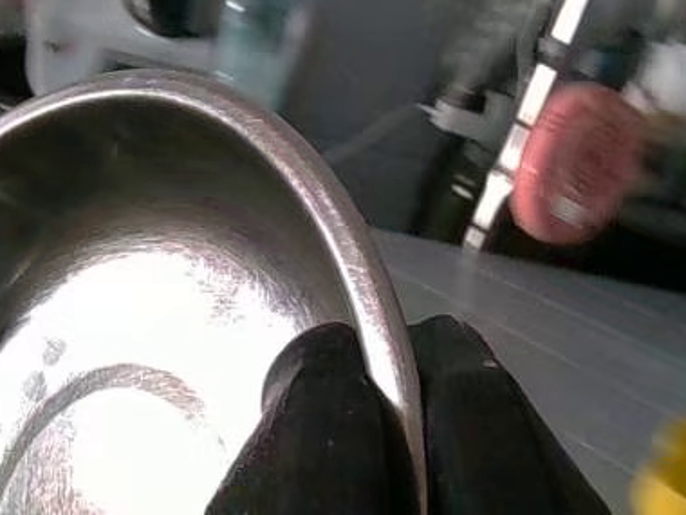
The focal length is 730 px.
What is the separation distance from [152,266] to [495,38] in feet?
2.64

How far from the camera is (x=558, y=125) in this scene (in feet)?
2.26

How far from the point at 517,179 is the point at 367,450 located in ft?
2.20

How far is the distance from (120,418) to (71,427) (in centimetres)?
1.5

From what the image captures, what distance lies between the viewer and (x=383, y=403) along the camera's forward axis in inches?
2.98

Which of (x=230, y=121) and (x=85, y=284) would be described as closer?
(x=230, y=121)

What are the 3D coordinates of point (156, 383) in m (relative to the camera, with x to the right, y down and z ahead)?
(-0.037, 0.025, 0.141)

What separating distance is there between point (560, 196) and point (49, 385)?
24.24 inches

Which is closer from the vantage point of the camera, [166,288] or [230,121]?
[230,121]

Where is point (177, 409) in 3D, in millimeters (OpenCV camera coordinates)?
(-31, 29, 135)

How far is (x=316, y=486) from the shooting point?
6.1 cm

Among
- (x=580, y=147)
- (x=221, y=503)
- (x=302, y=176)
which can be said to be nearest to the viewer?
(x=221, y=503)

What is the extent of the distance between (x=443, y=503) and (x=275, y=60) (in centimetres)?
65.5

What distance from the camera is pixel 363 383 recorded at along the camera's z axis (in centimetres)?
7.6

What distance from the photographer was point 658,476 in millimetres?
286

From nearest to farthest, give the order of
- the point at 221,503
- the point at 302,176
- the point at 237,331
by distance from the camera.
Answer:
the point at 221,503 < the point at 302,176 < the point at 237,331

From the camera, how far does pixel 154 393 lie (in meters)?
0.14

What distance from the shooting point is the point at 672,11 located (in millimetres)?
958

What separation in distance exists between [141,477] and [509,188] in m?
0.65

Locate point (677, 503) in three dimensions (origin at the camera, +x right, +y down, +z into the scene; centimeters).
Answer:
(12.2, 9.0, 26.7)

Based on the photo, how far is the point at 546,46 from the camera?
730 millimetres

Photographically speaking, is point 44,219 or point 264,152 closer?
point 264,152

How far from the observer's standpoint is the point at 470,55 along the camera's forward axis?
89.8 centimetres
